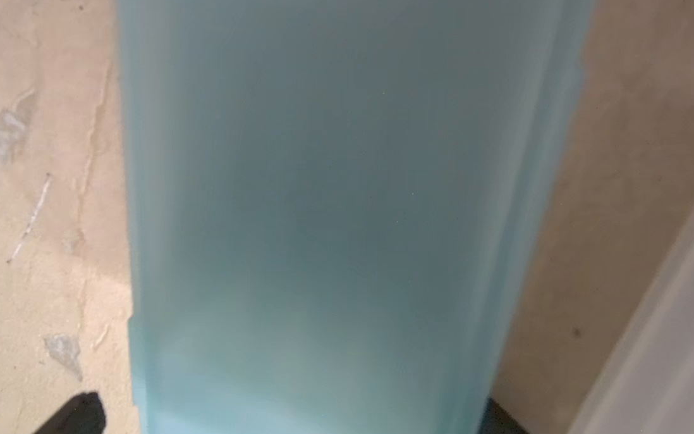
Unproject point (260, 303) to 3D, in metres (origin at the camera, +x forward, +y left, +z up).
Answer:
(0.105, 0.022, -0.020)

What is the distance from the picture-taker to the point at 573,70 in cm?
7.6

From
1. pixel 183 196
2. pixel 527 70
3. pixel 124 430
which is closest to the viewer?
pixel 527 70

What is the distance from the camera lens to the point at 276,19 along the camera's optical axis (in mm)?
80

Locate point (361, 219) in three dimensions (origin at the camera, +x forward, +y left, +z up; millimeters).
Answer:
(92, -2, 0)

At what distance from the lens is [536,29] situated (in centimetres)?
7.4

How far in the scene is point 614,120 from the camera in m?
0.08

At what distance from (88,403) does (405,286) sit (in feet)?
0.23

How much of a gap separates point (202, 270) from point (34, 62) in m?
0.07

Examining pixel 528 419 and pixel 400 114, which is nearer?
pixel 400 114

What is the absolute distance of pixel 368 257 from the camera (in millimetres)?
94

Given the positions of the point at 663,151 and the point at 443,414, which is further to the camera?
the point at 443,414

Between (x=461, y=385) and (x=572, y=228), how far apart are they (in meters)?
0.04

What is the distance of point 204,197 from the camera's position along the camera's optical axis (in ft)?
0.32

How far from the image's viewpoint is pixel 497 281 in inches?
3.61

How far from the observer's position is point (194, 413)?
12.4 cm

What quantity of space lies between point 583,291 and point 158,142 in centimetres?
9.3

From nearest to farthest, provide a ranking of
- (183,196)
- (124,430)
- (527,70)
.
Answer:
(527,70) < (183,196) < (124,430)

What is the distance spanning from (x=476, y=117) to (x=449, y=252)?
2.6cm

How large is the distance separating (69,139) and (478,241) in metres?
0.10

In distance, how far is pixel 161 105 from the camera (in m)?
0.09

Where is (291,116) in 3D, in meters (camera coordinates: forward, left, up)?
(0.086, 0.012, 0.019)
